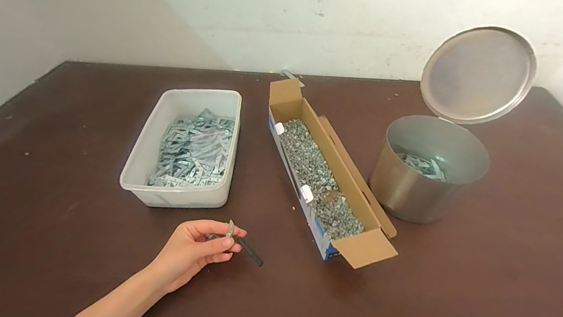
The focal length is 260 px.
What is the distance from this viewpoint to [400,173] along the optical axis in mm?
453

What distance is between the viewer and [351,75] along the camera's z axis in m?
0.82

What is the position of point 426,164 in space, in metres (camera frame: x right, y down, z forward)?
(0.290, 0.012, 0.531)

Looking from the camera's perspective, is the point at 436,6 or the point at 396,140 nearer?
the point at 396,140

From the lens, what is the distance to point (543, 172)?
55.1 cm

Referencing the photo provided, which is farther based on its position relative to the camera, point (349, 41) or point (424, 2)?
point (349, 41)

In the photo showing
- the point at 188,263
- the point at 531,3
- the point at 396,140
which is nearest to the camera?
the point at 188,263

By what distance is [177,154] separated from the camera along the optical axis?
1.819ft

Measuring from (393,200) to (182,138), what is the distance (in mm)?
449

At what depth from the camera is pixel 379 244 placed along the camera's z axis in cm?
36.2

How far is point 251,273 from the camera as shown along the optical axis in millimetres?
413

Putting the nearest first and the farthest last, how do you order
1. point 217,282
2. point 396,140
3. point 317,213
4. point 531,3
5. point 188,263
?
point 188,263, point 217,282, point 317,213, point 396,140, point 531,3

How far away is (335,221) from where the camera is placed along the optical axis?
45.8 centimetres

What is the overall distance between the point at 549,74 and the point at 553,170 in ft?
1.26

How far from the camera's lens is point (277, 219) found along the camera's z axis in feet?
1.57

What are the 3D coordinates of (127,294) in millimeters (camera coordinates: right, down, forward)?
(-194, 172, 335)

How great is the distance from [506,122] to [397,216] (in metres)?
0.43

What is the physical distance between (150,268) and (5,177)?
0.49 metres

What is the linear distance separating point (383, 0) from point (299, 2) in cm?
21.1

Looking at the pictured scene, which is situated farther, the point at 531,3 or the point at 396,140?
the point at 531,3

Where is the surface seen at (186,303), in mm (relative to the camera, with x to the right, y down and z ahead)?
(-135, 205, 376)

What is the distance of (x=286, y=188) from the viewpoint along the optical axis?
1.736ft

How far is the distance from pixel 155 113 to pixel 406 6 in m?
0.66
